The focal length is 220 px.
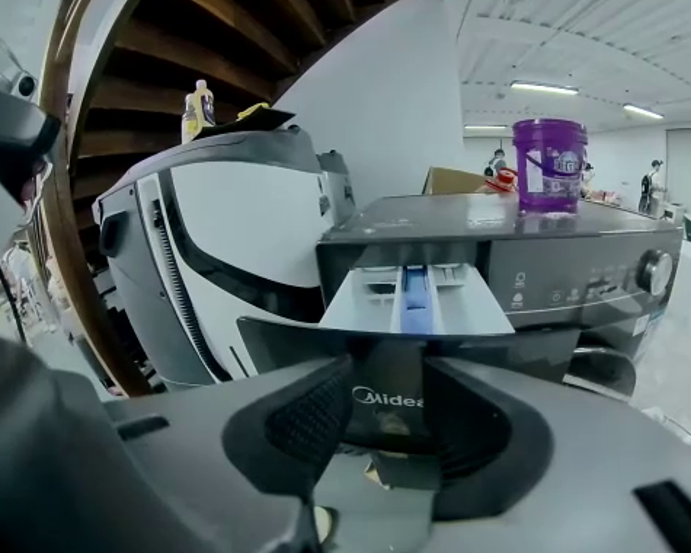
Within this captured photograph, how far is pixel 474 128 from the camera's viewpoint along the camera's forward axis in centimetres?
427.6

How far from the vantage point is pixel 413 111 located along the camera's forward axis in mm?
1322

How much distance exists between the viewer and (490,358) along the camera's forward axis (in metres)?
0.099

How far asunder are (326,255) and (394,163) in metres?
1.520

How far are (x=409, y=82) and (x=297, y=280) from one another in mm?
1714

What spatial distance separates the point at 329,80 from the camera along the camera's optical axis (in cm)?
130.2

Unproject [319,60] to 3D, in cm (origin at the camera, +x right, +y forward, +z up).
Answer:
(-28.4, 123.5, 161.6)

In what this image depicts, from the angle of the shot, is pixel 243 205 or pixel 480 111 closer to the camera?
pixel 243 205

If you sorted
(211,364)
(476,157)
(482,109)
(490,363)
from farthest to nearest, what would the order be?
1. (476,157)
2. (482,109)
3. (211,364)
4. (490,363)

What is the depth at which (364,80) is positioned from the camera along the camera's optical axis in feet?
4.170

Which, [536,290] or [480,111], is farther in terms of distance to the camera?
[480,111]

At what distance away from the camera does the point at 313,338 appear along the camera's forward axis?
125 millimetres

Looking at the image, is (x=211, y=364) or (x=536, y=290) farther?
(x=211, y=364)

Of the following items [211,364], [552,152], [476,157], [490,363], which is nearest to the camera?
[490,363]

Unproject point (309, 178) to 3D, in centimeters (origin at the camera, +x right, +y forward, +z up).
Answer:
(-10.4, 55.7, 25.9)

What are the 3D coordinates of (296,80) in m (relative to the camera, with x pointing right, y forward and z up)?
(-0.449, 1.317, 1.464)

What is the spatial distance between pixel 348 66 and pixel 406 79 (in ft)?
1.501

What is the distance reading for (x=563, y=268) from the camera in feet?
0.580

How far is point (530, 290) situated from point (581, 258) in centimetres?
7.9

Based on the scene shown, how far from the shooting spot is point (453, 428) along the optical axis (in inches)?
3.35

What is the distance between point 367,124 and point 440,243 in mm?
1620

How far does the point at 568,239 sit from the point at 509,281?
0.287 feet

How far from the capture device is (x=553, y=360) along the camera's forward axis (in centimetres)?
8.9
